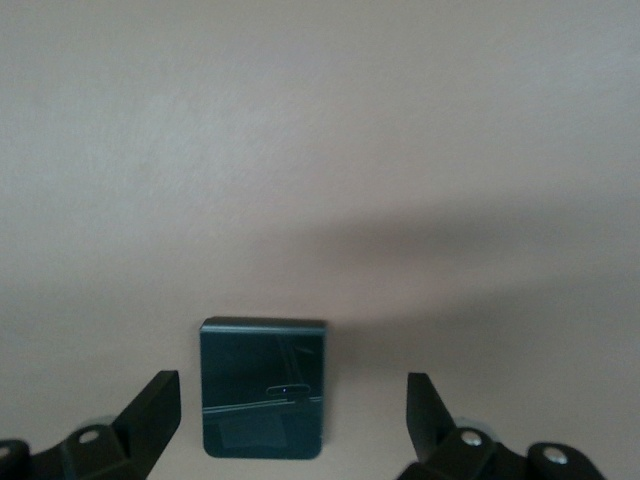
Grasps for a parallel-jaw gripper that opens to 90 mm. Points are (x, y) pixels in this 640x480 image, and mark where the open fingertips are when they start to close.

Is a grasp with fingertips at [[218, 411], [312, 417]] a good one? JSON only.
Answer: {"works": false, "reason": "too_narrow"}

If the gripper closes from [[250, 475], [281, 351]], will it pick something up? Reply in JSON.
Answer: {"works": false, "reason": "finger_hits_object"}

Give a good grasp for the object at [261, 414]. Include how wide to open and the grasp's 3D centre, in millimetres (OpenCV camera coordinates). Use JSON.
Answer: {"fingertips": [[192, 381], [338, 386]], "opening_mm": 90, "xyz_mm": [-35, 88, 237]}

